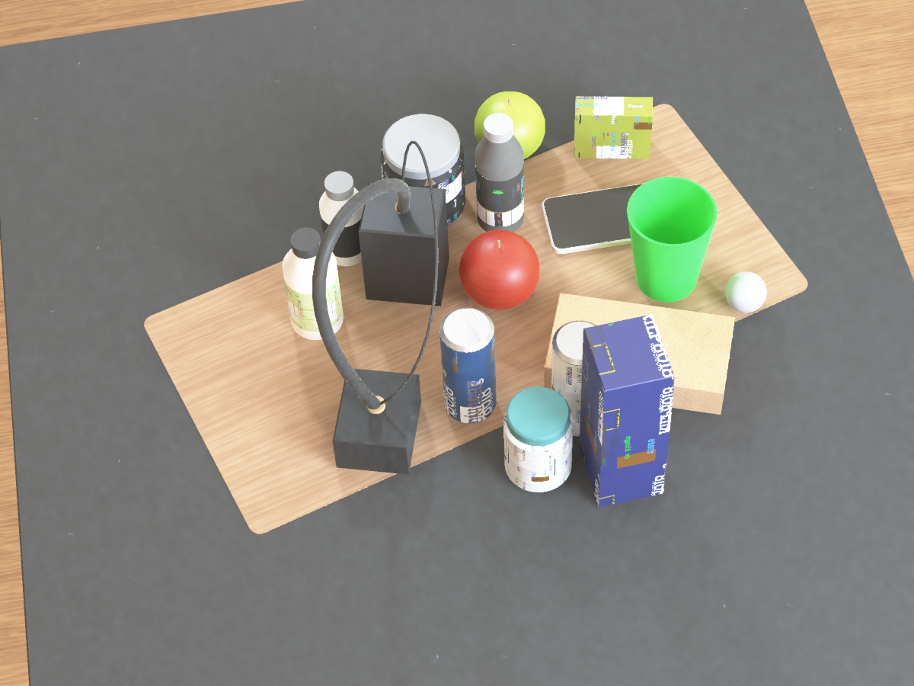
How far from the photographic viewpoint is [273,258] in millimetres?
2200

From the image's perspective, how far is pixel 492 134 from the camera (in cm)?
209.1

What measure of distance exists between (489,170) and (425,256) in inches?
4.66

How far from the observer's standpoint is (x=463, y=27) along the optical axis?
7.838ft

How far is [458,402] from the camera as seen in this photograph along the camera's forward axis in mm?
2036

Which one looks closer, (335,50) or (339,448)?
(339,448)

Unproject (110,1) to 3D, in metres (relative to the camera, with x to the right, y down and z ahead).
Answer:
(-0.630, -0.619, 3.705)

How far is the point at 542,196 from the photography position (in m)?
2.24

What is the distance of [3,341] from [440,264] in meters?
1.36

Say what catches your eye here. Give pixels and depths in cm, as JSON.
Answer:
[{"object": "can", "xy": [468, 365], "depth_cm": 197.9}, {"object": "jar", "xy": [538, 439], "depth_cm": 194.1}]

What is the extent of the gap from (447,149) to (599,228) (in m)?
0.19

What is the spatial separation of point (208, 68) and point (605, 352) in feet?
2.40

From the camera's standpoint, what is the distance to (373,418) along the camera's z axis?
6.601ft

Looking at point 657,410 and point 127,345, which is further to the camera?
point 127,345

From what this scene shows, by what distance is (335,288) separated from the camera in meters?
2.09

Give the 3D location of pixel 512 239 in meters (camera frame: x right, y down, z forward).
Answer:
(0.057, -0.107, 2.108)

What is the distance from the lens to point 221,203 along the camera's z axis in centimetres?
224.7

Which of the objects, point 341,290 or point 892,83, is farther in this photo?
point 892,83
